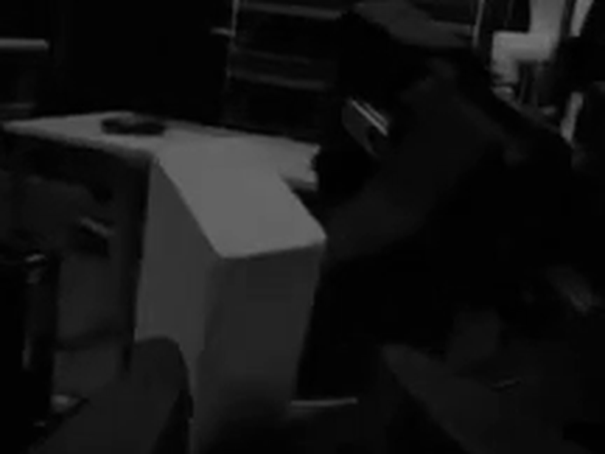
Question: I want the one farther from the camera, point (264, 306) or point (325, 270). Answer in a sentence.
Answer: When point (264, 306) and point (325, 270) are compared by camera distance, the farther is point (325, 270).

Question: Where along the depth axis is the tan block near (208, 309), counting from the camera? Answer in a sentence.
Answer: The camera is separated from the tan block near (208, 309) by 10.9 cm.

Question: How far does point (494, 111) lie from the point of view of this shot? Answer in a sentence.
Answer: The depth of point (494, 111) is 18.4 cm.

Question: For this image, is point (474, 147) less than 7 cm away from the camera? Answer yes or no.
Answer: no

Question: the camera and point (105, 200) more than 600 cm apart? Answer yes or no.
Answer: no

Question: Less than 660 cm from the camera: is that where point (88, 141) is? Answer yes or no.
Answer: yes

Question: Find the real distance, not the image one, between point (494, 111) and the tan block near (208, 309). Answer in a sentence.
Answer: Point (494, 111) and the tan block near (208, 309) sit about 9.5 cm from each other.

